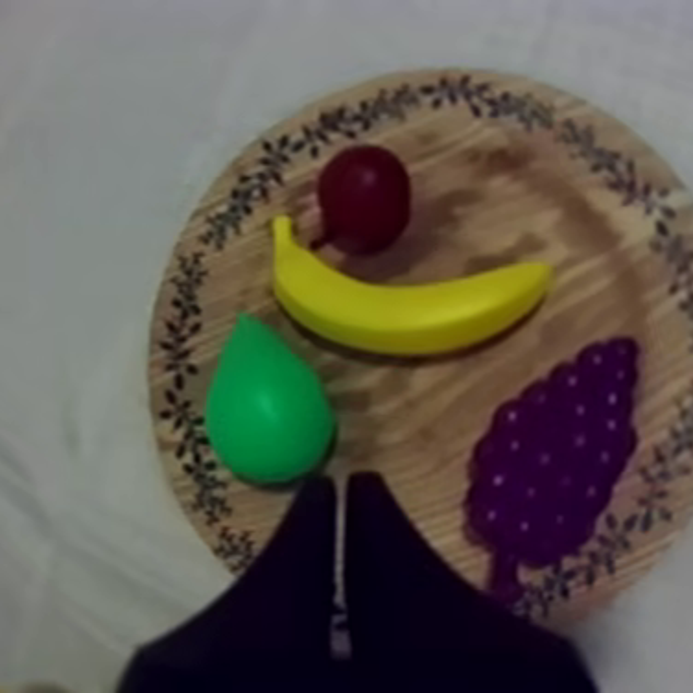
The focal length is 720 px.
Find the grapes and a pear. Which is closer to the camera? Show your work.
Grapes: at (553, 461), depth ~ 30.0 cm
Pear: at (270, 404), depth ~ 33.7 cm
Depths: 30.0 < 33.7
Closer: grapes
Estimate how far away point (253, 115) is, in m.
0.45
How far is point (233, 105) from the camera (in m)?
0.45
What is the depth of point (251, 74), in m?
0.46
